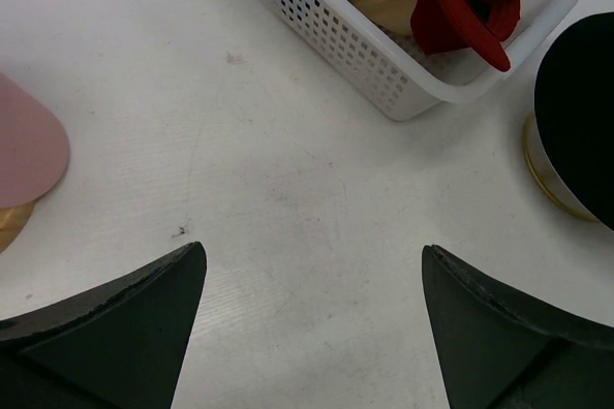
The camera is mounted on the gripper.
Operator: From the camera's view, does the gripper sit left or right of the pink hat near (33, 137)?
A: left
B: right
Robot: B: right
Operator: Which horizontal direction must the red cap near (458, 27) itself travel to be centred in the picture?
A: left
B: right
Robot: A: left
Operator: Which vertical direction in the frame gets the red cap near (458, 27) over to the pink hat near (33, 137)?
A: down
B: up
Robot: A: down
